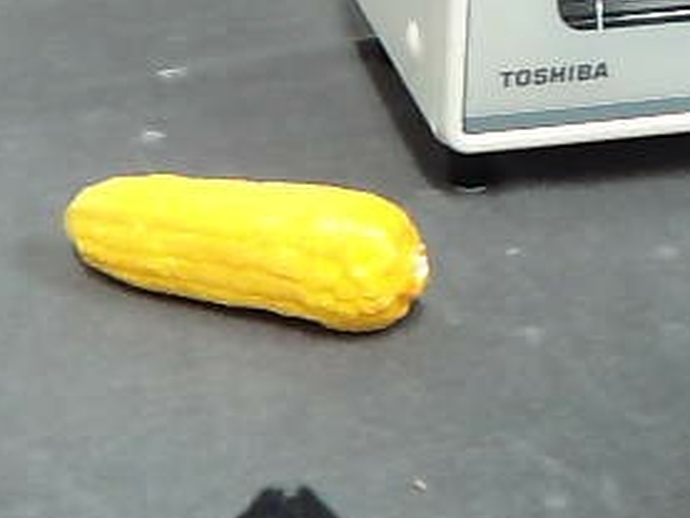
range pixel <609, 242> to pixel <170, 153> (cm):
19.6
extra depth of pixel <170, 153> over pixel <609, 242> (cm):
7.9
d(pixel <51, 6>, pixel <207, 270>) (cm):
36.3
